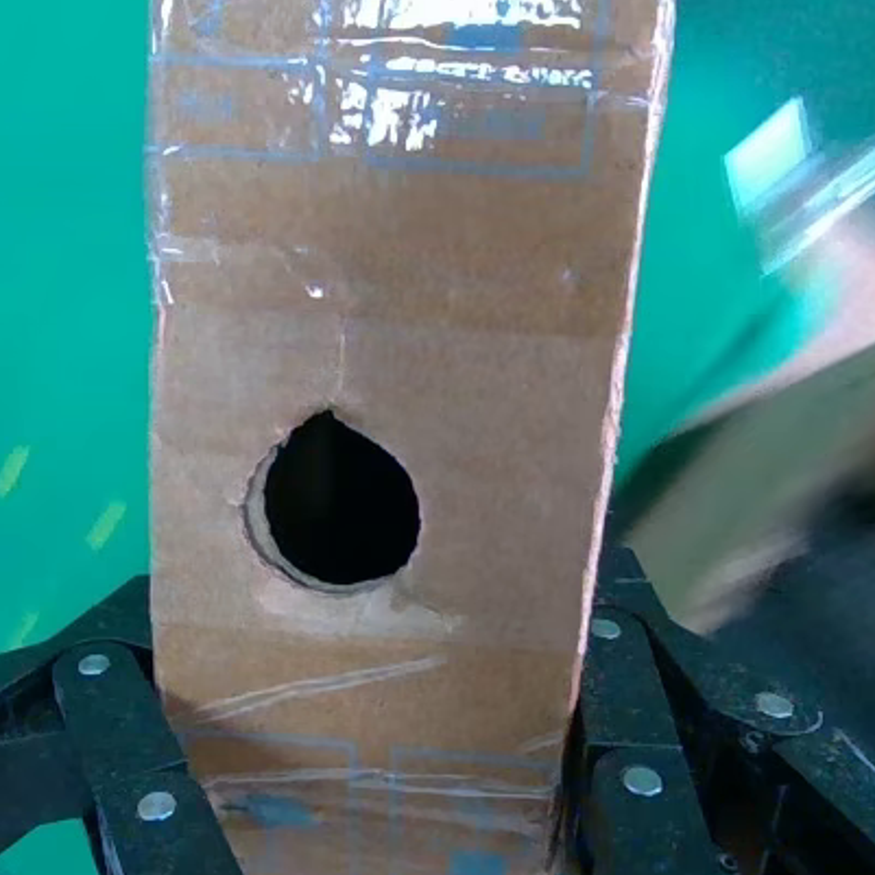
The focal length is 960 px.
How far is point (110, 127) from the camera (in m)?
0.49
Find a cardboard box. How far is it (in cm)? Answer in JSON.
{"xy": [409, 112], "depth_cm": 8.8}
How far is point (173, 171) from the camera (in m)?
0.09
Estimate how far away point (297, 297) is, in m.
0.09
